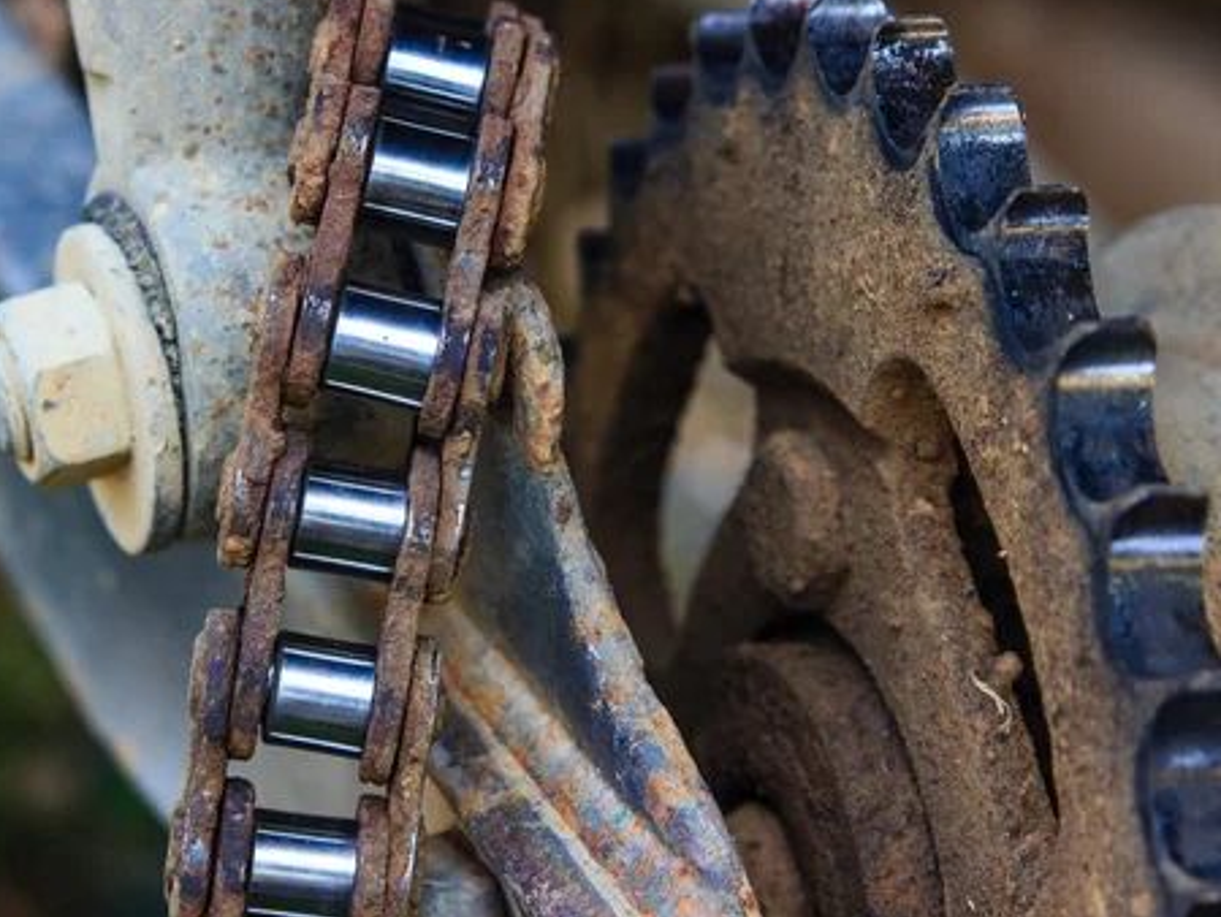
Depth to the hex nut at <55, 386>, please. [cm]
26.6
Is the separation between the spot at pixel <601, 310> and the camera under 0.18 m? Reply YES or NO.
NO
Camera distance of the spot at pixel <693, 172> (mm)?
284
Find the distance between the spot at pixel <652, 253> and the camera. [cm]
29.5
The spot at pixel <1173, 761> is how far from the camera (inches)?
8.4
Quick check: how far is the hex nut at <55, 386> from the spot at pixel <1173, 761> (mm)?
103
